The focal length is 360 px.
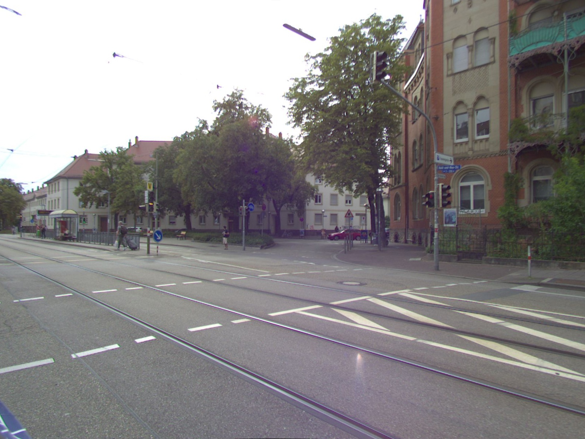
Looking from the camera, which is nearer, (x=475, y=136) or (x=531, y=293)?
(x=531, y=293)

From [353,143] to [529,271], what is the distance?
11.4 m

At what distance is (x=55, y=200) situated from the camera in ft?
219

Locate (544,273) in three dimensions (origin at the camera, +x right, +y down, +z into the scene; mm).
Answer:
(8053, 1675, 12038)

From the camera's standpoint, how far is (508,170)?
1922cm

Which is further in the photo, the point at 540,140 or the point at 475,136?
the point at 475,136

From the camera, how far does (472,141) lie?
2056cm

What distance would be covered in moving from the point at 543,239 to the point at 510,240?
1210 mm

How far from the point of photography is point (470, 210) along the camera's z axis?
68.0 ft

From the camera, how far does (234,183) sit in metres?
29.5

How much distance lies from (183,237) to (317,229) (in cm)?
2065

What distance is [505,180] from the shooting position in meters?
17.7

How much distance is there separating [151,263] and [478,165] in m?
17.5

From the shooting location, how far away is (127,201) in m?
51.2

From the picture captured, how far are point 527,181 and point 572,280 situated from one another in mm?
9714

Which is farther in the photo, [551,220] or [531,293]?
[551,220]

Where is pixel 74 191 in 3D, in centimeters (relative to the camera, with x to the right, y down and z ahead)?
(-3975, -501, 6461)

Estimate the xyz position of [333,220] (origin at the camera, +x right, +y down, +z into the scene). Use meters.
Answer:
(6.26, 0.21, 57.22)

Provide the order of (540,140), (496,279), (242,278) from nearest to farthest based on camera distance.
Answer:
(242,278), (496,279), (540,140)

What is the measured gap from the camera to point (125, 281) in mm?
9891

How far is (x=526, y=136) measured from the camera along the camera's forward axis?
17.0 m

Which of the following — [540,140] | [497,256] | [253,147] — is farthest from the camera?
[253,147]

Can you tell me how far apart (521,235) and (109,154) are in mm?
62989
